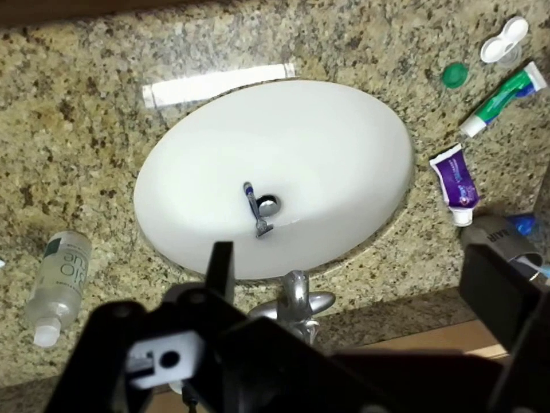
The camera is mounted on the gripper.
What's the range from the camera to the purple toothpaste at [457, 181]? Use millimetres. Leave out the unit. 632
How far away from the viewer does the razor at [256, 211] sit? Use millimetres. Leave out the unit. 652
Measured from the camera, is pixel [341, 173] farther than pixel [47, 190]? Yes
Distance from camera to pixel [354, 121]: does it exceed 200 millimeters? Yes
